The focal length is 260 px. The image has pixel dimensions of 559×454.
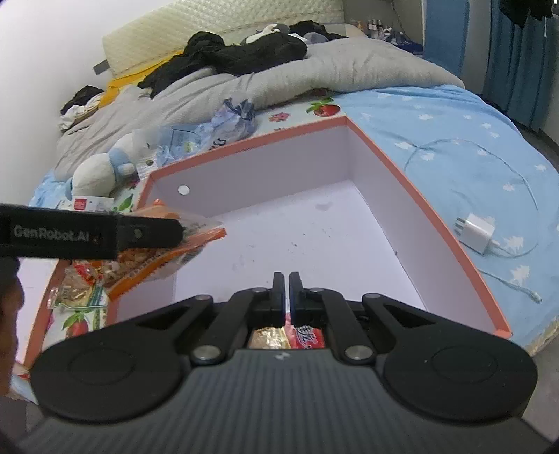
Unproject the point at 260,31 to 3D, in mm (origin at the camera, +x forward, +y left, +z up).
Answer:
(1316, 145, 1148)

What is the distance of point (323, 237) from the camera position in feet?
1.138

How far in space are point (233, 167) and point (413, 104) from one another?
1.628 feet

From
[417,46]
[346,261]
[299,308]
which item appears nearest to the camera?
[299,308]

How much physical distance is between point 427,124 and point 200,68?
0.753m

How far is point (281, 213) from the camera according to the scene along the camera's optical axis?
0.394 m

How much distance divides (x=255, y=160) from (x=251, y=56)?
1.804 ft

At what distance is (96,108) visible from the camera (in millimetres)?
1386

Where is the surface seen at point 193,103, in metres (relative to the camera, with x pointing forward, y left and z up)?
(0.623, 0.242, 0.303)

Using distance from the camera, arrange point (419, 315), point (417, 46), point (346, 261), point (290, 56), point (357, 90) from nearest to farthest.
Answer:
point (419, 315) → point (346, 261) → point (357, 90) → point (290, 56) → point (417, 46)

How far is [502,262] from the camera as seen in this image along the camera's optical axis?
0.249 m

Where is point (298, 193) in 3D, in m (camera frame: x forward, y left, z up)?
(0.416, -0.024, 0.037)

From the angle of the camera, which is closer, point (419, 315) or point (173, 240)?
point (419, 315)

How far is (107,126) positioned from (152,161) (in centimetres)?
50.8

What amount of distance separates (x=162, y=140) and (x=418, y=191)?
0.565m

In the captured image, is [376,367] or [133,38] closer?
[376,367]

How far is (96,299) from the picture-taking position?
1.100ft

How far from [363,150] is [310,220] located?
0.410 feet

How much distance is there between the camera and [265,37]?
2.735 feet

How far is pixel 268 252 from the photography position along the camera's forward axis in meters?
0.349

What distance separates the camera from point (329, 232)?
0.351m

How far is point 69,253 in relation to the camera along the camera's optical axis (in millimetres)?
75

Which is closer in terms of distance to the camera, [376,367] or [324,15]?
[376,367]
